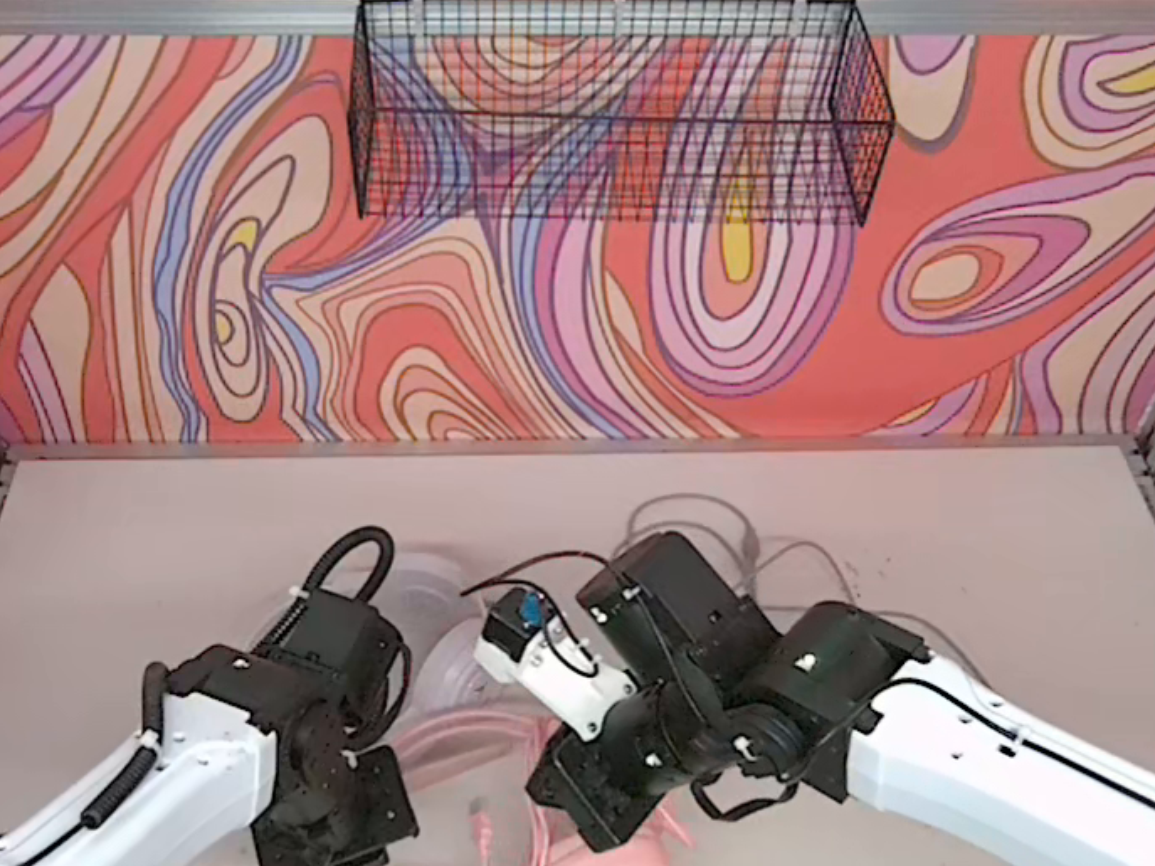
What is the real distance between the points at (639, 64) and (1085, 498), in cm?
61.8
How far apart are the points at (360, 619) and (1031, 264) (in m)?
0.78
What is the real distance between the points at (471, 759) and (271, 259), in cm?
51.0
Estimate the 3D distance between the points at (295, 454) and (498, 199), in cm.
34.7
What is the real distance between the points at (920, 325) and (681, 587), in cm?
69.8
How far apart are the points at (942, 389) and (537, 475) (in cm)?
42.3
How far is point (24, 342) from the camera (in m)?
1.18
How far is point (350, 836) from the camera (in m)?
0.76
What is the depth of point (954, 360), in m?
1.22
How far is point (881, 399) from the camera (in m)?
1.26
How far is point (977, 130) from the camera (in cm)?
103.9
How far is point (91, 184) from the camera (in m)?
1.06
